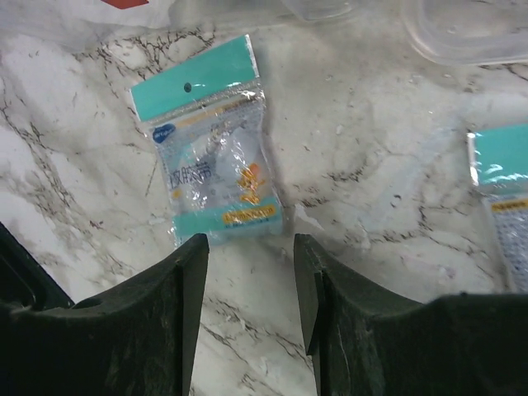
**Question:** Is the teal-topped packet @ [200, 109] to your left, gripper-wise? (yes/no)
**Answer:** yes

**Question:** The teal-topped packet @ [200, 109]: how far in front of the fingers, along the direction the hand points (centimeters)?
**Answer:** 6.5 cm or so.

